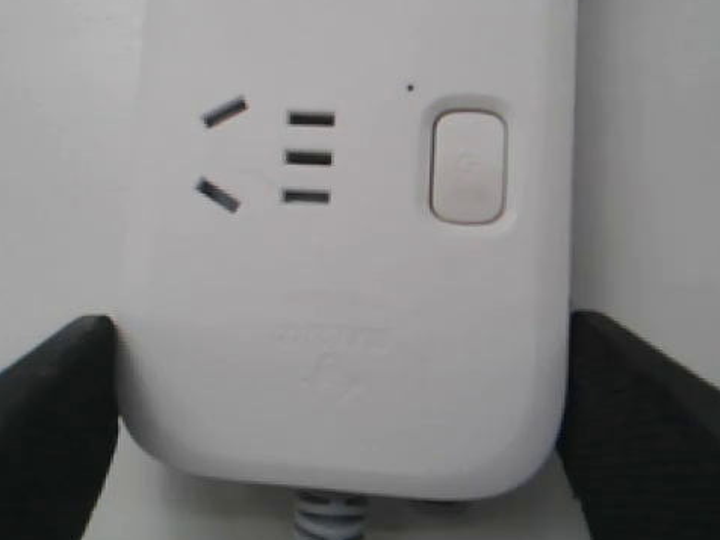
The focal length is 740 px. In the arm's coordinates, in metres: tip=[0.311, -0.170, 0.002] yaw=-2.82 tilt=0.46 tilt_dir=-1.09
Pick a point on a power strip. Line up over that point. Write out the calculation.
Power strip: at (344, 309)
Where the gripper would land: (342, 398)
Error right in the picture ≈ 0.001 m
Error up in the picture ≈ 0.015 m
Picture right, in the arm's axes = (cos(yaw), sin(yaw)) = (cos(-2.82), sin(-2.82)) = (-0.949, -0.316)
Picture up, in the arm's axes = (-sin(yaw), cos(yaw)) = (0.316, -0.949)
Move = error right × picture right + error up × picture up = 0.001 × (-0.949, -0.316) + 0.015 × (0.316, -0.949) = (0.004, -0.015) m
Goal = tip + move = (0.311, -0.170) + (0.004, -0.015) = (0.315, -0.185) m
Distance to move = √(0.004² + (-0.015)²) = 0.016 m
Lined up before moving (within 0.02 m)? 0.016 < 0.02, so yes
